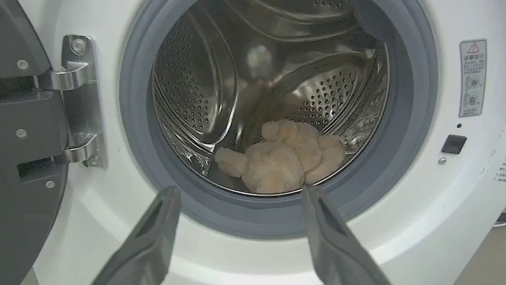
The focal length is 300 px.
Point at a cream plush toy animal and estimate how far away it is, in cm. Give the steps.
Pixel: (295, 158)
Edges: (227, 174), (338, 137)
Span in pixels = sqrt((338 - 227)^2 + (174 - 137)^2) = 117 px
Real span: about 26.0 cm
Depth = focal length * real span / span in pixels = 300 * 26.0 / 117 = 66.7 cm
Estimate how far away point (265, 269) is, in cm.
44.3
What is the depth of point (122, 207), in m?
0.386
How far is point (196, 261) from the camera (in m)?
0.435
